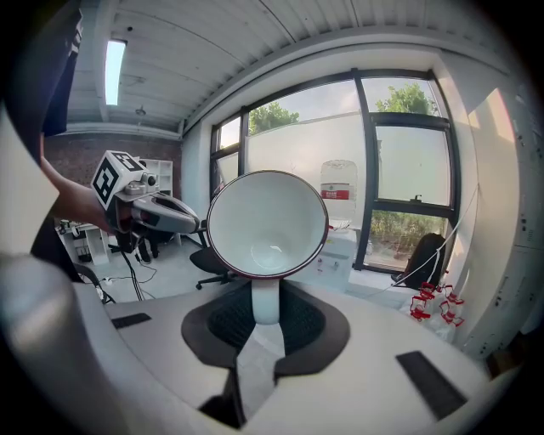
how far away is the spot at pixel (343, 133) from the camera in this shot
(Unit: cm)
It's 113.5 cm away.

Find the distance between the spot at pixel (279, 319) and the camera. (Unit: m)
0.090 m, roughly.

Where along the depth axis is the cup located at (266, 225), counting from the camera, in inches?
I'd estimate 4.2 in.

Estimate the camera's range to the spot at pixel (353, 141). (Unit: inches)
Maybe 43.1 in.

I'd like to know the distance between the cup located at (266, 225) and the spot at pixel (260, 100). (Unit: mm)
2434 mm

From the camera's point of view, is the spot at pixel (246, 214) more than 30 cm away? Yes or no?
no

